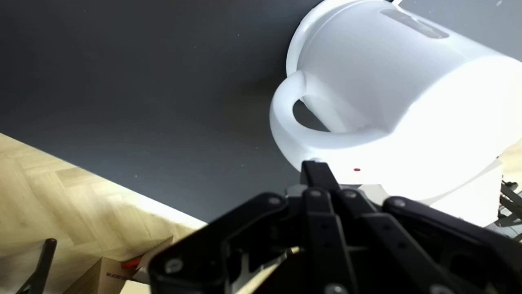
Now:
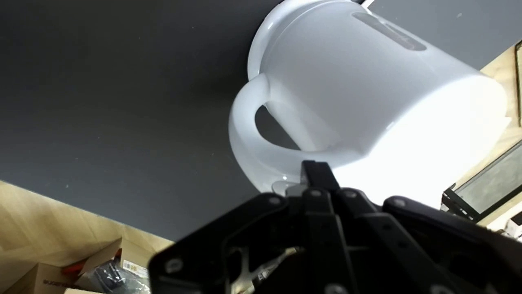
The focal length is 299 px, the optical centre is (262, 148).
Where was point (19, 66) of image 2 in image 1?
[103, 74]
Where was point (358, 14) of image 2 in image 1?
[385, 10]
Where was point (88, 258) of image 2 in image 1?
[144, 254]
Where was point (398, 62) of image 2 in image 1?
[420, 49]
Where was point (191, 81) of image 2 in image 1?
[237, 81]
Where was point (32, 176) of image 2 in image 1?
[109, 166]
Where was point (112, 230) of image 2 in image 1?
[164, 229]
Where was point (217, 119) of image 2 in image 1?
[260, 115]
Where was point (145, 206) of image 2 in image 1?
[198, 195]
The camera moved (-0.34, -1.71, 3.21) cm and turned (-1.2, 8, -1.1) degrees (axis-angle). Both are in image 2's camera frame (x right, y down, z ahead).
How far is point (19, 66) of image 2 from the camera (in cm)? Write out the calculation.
In image 1: (103, 74)
Lens distortion: small
Corrected for the turn = (103, 74) rotated by (1.2, -8, 1.1) degrees = (45, 56)
Parallax in x = 45 - 19 = 26 px
Pixels from centre = 45 - 262 = -217 px
Depth = (focal length · move right - pixels from centre · move ahead) / parallax = (299 · (-0.34) - (-217) · 3.21) / 26 = (-101.66 - (-696.57)) / 26 = 594.91 / 26 = 22.9 cm
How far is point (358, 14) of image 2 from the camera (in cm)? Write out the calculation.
In image 1: (385, 10)
Lens distortion: small
Corrected for the turn = (385, 10) rotated by (1.2, -8, 1.1) degrees = (342, 11)
Parallax in x = 342 - 358 = -16 px
Pixels from centre = 342 - 262 = 80 px
Depth = (focal length · move right - pixels from centre · move ahead) / parallax = (299 · (-0.34) - 80 · 3.21) / (-16) = (-101.66 - 256.8) / (-16) = -358.46 / (-16) = 22.4 cm
